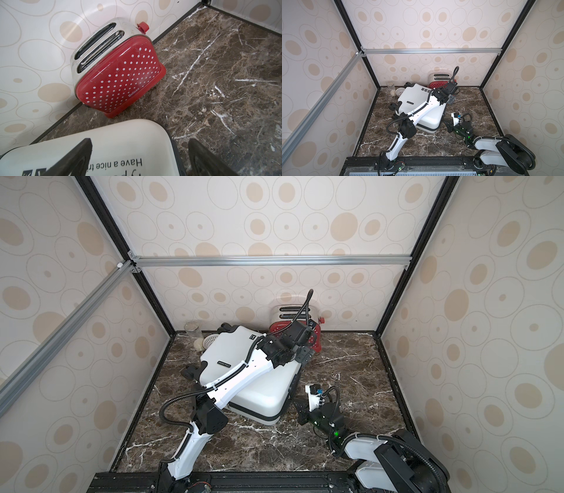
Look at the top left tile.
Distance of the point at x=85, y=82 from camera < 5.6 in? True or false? False.
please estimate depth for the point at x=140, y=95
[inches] 13.9 in.
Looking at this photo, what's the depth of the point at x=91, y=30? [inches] 12.7 in.
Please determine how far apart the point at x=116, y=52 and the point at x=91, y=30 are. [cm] 17.5 cm.
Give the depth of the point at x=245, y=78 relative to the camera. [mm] 286 mm.
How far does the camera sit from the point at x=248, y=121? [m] 0.252 m.
